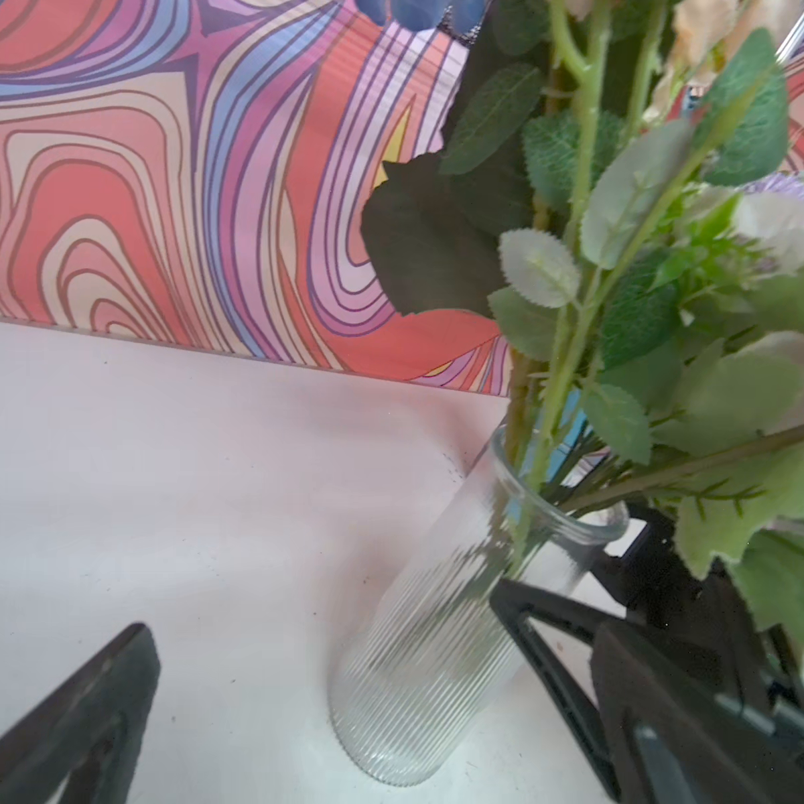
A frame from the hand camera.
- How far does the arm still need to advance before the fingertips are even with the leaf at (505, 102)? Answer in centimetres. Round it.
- approx. 12 centimetres
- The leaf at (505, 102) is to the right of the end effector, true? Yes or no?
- yes
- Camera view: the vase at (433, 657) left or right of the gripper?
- right
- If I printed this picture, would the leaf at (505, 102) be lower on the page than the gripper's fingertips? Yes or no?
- no
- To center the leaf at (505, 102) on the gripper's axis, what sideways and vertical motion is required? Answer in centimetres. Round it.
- 5 centimetres right; 10 centimetres up
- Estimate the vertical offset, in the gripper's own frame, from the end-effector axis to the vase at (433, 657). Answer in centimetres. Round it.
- 13 centimetres down
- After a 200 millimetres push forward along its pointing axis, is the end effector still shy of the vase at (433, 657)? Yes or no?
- no
